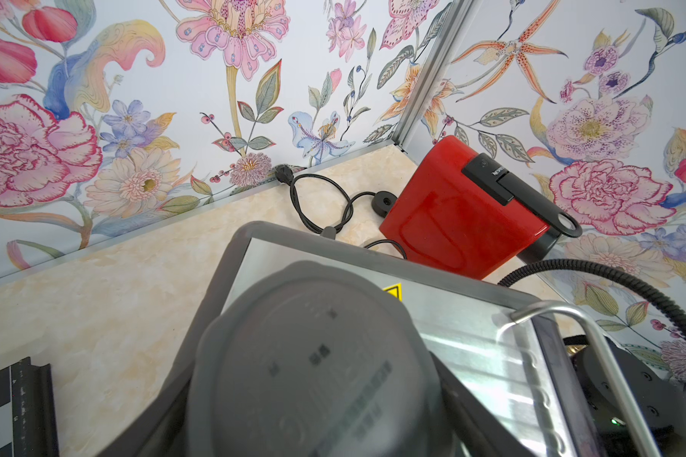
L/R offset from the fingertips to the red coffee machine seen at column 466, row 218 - 8.7 inches to the right
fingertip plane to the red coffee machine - 11.0 inches
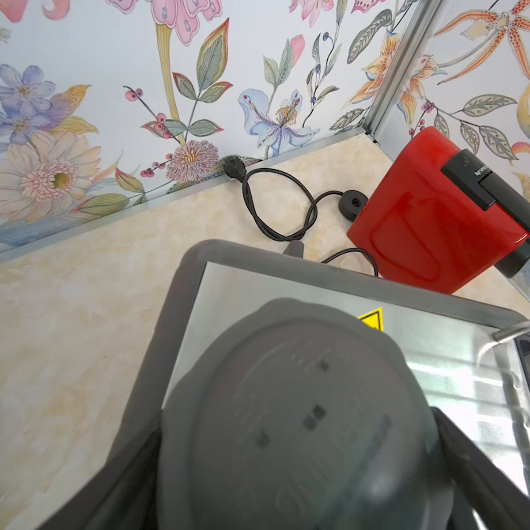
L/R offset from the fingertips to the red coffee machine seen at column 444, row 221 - 7.5 inches to the right
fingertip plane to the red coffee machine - 12.1 inches
